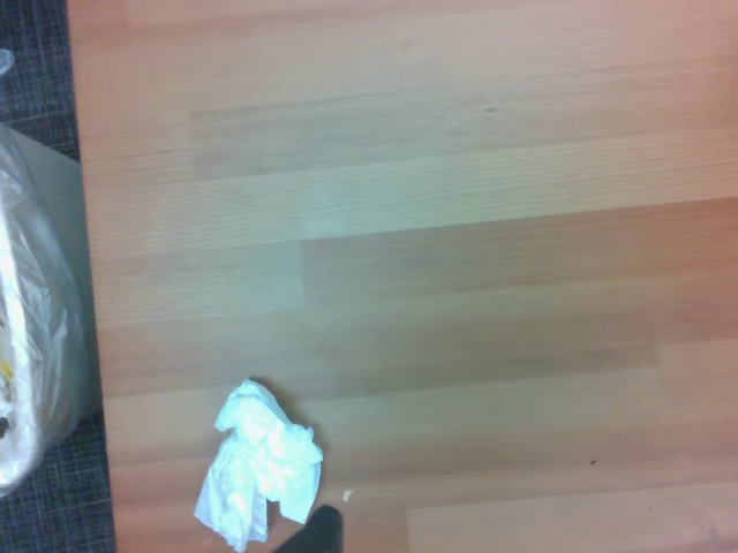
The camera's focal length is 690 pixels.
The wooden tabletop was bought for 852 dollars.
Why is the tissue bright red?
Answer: The tissue is white, not red.
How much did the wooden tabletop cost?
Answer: 852 dollars
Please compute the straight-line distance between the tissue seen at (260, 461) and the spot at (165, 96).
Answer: approximately 246 mm
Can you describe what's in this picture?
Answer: A crumpled white tissue lies on a wooden surface, with a bin lined with a clear plastic bag at the left and a dark gripper tip at the bottom edge.
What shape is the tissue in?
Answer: Crumpled and irregular
